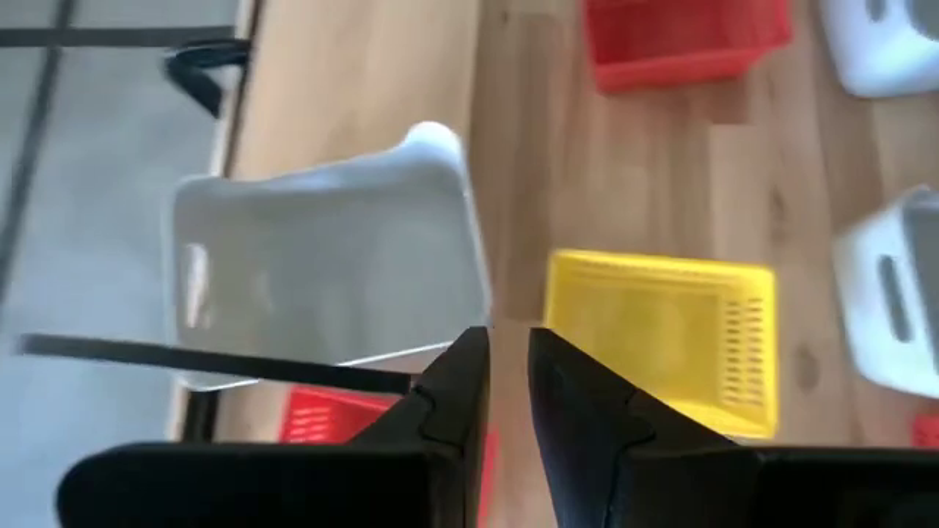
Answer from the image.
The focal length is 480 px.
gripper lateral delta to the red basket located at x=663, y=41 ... right 16.0 cm
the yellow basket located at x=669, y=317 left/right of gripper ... right
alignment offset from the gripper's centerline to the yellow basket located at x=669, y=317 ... right 14.5 cm / down 10.9 cm
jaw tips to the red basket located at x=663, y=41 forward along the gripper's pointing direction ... 37.3 cm
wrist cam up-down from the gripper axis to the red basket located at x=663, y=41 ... up 10.2 cm
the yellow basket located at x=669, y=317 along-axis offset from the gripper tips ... 24.4 cm
